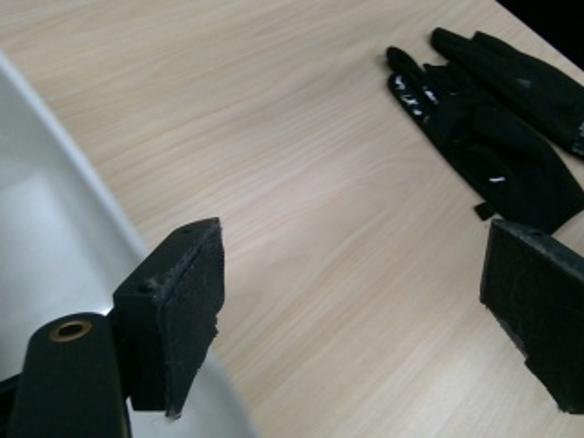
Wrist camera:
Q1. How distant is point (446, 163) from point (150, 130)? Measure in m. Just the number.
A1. 0.232

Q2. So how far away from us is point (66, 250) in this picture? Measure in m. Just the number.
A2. 0.237

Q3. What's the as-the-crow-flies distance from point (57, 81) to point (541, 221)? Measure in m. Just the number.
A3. 0.377

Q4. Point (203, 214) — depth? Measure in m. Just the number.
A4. 0.265

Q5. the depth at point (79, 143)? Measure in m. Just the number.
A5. 0.274

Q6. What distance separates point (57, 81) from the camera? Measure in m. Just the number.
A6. 0.294

